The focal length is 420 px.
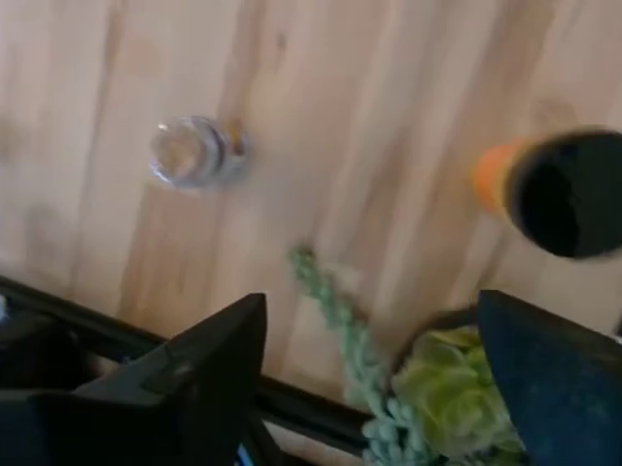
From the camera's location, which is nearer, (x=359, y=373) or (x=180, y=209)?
(x=359, y=373)

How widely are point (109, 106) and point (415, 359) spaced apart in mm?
259

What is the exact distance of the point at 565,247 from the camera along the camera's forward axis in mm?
140

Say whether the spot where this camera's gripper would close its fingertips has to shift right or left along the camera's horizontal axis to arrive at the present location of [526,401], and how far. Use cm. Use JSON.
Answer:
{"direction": "right", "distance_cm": 2.8}

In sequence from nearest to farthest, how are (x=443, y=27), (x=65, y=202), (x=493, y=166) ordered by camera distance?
(x=493, y=166) → (x=443, y=27) → (x=65, y=202)

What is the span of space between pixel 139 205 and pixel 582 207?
272mm

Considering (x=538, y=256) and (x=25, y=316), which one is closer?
(x=538, y=256)

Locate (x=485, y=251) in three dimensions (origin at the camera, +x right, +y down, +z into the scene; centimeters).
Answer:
(10.7, 1.1, 25.2)

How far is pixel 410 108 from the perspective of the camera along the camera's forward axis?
0.810 ft

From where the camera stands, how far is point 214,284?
303 mm

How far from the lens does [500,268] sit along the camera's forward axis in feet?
0.827

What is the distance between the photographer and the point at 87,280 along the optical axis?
1.082ft

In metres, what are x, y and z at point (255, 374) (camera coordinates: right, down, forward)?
(-0.013, 0.033, 0.096)

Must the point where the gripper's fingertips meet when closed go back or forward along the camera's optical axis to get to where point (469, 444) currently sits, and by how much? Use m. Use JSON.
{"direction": "forward", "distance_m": 0.085}

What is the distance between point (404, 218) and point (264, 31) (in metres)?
0.144

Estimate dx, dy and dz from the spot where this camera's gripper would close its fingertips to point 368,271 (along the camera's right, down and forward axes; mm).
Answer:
(23, 5, 164)

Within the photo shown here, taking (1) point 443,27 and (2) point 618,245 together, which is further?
(1) point 443,27

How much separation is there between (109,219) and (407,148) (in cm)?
21.9

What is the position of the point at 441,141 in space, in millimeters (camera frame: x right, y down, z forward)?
(77, -54, 246)

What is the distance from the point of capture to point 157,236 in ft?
1.005

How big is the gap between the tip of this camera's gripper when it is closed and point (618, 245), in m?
0.094

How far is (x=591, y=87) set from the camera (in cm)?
22.1

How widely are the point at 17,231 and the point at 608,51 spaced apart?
41.9 cm

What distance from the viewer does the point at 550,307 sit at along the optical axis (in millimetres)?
249

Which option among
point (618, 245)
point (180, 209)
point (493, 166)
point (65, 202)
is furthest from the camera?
point (65, 202)

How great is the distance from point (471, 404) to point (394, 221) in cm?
11.4

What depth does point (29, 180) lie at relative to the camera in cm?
32.4
